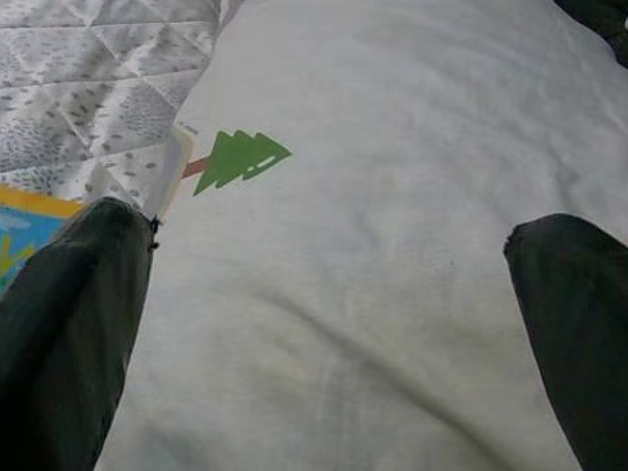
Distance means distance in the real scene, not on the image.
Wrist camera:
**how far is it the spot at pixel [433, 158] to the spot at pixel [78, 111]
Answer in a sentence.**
A string stretched from the spot at pixel [433, 158] to the spot at pixel [78, 111] would measure 323 mm.

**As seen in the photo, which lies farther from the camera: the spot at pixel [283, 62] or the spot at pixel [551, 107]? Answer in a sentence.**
Between the spot at pixel [551, 107] and the spot at pixel [283, 62], the one that lies farther from the camera is the spot at pixel [283, 62].

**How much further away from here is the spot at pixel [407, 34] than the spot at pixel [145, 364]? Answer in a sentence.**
The depth gap between the spot at pixel [145, 364] and the farther spot at pixel [407, 34] is 85 mm.

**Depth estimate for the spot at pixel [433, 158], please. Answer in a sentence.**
The spot at pixel [433, 158] has a depth from the camera of 215 mm.

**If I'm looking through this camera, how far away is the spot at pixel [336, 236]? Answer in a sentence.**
The spot at pixel [336, 236] has a depth from the camera of 197 mm.

